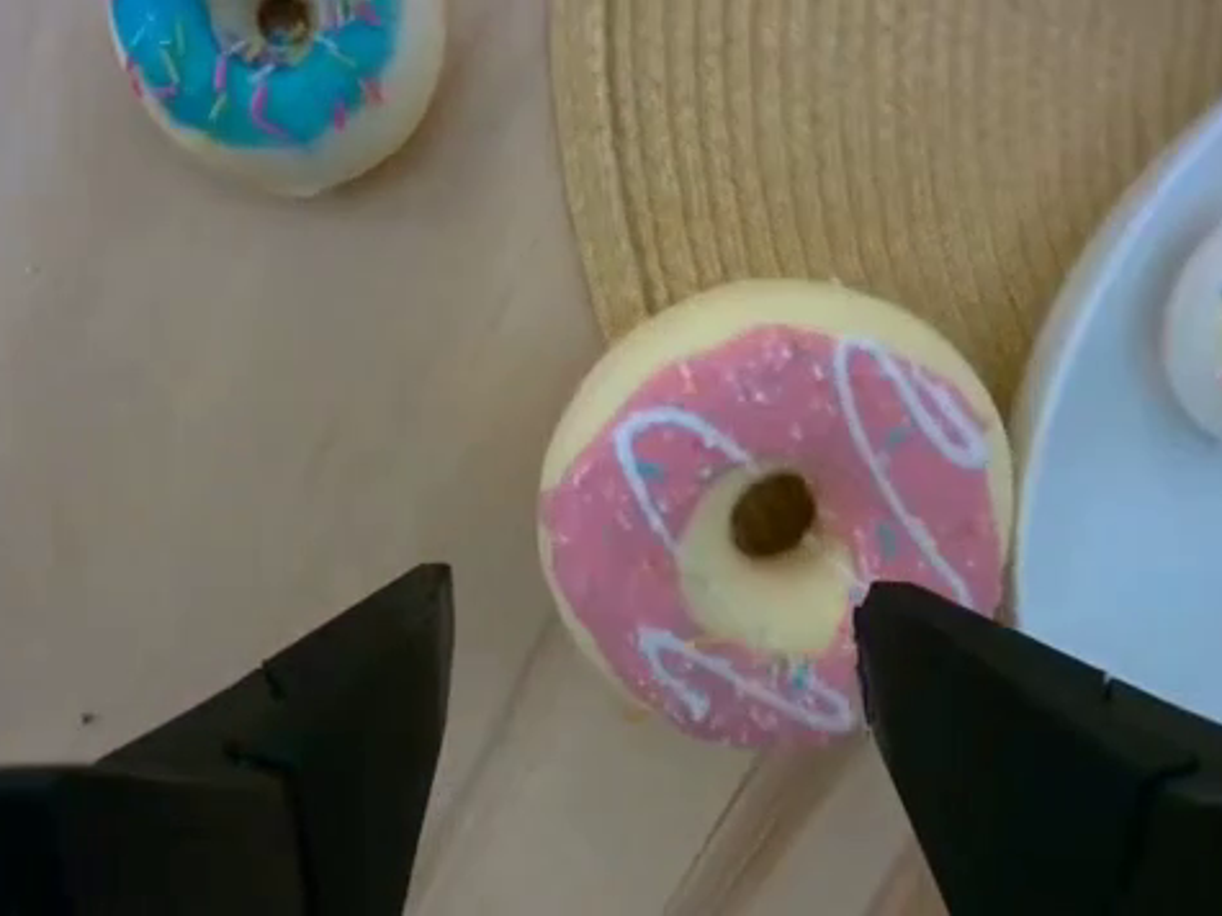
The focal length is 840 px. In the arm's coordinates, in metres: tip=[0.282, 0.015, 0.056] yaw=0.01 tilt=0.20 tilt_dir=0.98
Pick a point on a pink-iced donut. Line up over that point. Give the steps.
Pink-iced donut: pixel (773, 515)
Where the gripper would land: (634, 553)
Error right in the picture ≈ 0.028 m
Error up in the picture ≈ 0.002 m
Picture right, in the arm's axes = (cos(yaw), sin(yaw)) = (cos(0.01), sin(0.01)) = (1.000, 0.010)
Picture up, in the arm's axes = (-sin(yaw), cos(yaw)) = (-0.010, 1.000)
Move = error right × picture right + error up × picture up = 0.028 × (1.000, 0.010) + 0.002 × (-0.010, 1.000) = (0.028, 0.002) m
Goal = tip + move = (0.282, 0.015) + (0.028, 0.002) = (0.310, 0.017) m
Length of the move = √(0.028² + 0.002²) = 0.028 m
Lined up to begin with (within 0.02 m)? 0.028 ≥ 0.02, so no
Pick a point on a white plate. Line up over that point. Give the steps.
White plate: pixel (1200, 528)
Where the gripper would land: (634, 553)
Error right in the picture ≈ 0.113 m
Error up in the picture ≈ -0.003 m
Picture right, in the arm's axes = (cos(yaw), sin(yaw)) = (cos(0.01), sin(0.01)) = (1.000, 0.010)
Picture up, in the arm's axes = (-sin(yaw), cos(yaw)) = (-0.010, 1.000)
Move = error right × picture right + error up × picture up = 0.113 × (1.000, 0.010) + (-0.003) × (-0.010, 1.000) = (0.113, -0.002) m
Goal = tip + move = (0.282, 0.015) + (0.113, -0.002) = (0.395, 0.013) m
Length of the move = √(0.113² + (-0.002)²) = 0.113 m
Lined up to begin with (within 0.02 m)? 0.113 ≥ 0.02, so no
